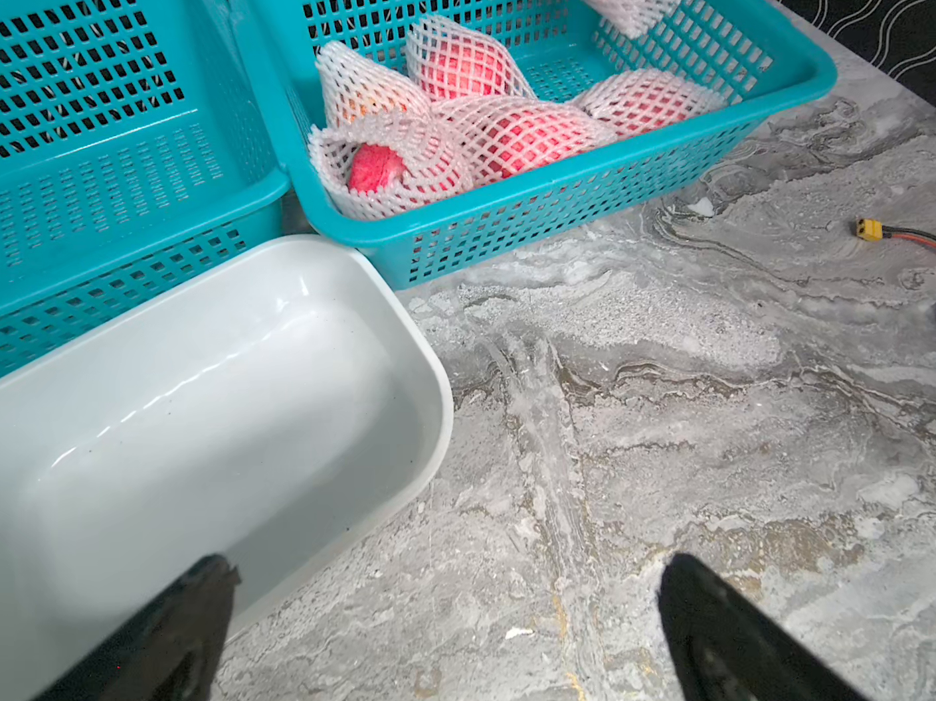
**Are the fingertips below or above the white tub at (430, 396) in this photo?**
below

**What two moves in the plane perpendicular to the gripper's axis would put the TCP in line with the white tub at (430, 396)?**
left by 11 mm, down by 45 mm

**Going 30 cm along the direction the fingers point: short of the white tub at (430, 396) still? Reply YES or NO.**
NO

